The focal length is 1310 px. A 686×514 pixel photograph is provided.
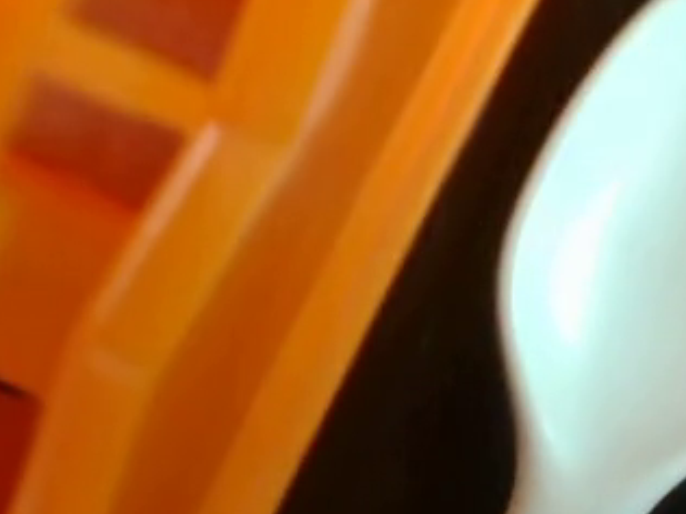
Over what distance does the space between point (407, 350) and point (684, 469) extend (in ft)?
0.11

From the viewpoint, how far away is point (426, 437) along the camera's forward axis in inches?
6.27

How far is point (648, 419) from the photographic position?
5.89 inches

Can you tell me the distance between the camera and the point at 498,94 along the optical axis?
0.16 metres

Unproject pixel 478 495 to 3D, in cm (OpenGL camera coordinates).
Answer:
(1.6, -2.9, -15.8)

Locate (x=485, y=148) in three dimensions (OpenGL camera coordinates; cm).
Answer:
(1.7, 1.3, -16.0)

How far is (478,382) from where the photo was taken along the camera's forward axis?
15.8 centimetres

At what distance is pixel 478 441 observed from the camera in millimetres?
158

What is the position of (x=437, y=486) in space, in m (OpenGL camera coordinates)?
(0.012, -0.028, -0.159)

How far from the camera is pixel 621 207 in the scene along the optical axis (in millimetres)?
152

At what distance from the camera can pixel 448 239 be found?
160mm

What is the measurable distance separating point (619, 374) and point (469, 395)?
0.02 meters

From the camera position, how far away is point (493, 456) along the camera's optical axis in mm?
158

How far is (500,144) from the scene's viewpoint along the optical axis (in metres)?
0.16
